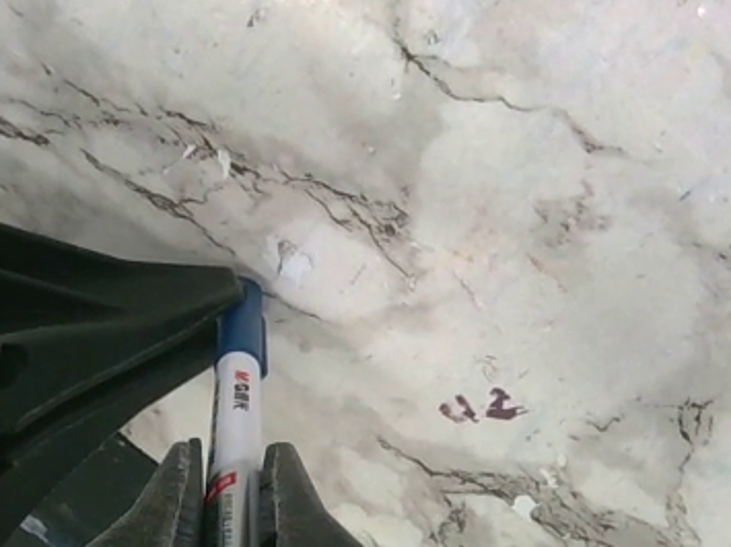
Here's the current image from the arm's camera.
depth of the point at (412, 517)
Approximately 23.7 centimetres.
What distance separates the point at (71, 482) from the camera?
The camera is 26.2 centimetres from the point at (71, 482).
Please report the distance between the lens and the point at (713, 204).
Maybe 18.2 centimetres.
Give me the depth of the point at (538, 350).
I'd estimate 20.5 centimetres.
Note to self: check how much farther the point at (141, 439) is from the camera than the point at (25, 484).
10.3 centimetres more distance.
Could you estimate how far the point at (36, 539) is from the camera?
Approximately 27.6 centimetres.
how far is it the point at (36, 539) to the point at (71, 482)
roughly 3.5 centimetres
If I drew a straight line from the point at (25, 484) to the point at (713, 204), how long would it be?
About 15.3 centimetres apart.
